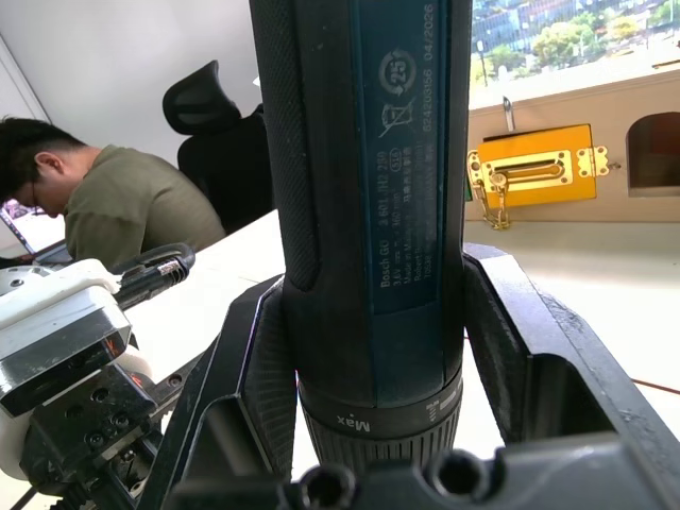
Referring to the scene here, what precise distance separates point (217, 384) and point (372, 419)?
3.4 centimetres

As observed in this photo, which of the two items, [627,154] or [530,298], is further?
[627,154]

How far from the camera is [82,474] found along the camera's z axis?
14.8 cm

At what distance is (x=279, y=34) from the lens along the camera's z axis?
6.0cm

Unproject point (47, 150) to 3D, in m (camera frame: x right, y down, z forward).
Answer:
(-0.655, -0.235, 0.910)

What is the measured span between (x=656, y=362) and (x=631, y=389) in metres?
0.22

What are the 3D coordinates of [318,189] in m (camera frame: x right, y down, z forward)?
(-0.004, -0.010, 0.065)

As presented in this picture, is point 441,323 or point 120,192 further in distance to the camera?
point 120,192

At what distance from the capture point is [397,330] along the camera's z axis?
74mm

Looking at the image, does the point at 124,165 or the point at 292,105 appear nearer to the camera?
the point at 292,105

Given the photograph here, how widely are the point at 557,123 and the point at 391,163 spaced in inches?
13.07

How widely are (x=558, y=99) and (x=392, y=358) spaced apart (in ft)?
1.07

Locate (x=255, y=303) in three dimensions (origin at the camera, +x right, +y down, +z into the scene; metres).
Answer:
(-0.016, 0.009, 0.079)

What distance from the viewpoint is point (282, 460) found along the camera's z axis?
0.07 meters

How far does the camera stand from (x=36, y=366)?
12.4 centimetres

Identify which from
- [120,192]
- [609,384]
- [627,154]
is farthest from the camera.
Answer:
[120,192]

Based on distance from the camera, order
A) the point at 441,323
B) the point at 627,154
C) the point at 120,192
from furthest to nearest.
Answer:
1. the point at 120,192
2. the point at 627,154
3. the point at 441,323

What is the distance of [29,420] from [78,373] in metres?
0.03

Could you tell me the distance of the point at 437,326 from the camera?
0.08 m

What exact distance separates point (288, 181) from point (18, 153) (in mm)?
1109

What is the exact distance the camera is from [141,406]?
0.523 feet

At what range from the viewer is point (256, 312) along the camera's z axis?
0.07 metres

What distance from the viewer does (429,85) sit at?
0.06 m
